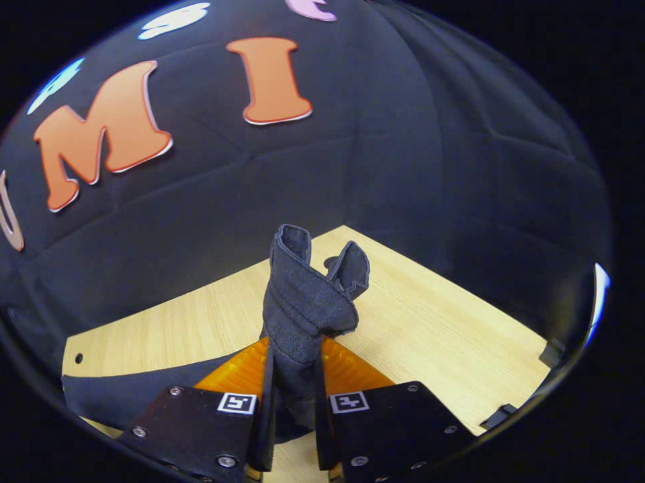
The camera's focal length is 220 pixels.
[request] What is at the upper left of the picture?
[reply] Large orange letters, including an M and an I, are on a dark backdrop.
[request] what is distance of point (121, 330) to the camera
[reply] 33.1 cm.
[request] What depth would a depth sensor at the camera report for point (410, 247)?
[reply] 75.4 cm.
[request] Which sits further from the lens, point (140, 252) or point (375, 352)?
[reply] Point (140, 252).
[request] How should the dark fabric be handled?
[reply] Grip it firmly through its folds and lift it slowly so it doesn't slip or snag.
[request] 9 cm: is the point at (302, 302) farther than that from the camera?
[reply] Yes.
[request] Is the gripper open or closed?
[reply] The gripper is mostly closed, with its jaws pinched around some dark cloth.
